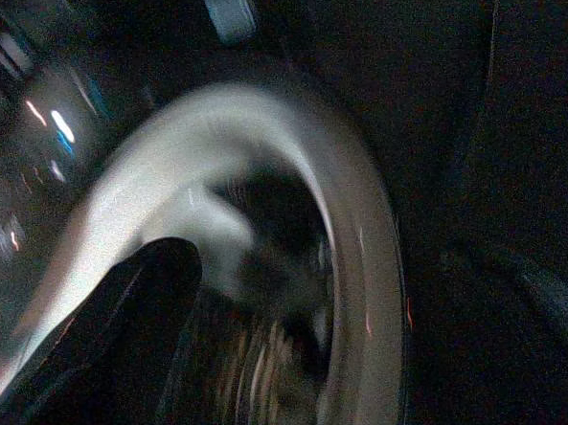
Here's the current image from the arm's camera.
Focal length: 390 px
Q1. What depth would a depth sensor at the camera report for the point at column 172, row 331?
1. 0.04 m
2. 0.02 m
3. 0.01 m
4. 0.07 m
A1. 4

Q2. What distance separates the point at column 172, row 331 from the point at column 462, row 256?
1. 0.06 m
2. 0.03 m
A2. 1

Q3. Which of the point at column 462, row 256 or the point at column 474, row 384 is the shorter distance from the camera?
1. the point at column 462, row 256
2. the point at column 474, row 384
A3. 2

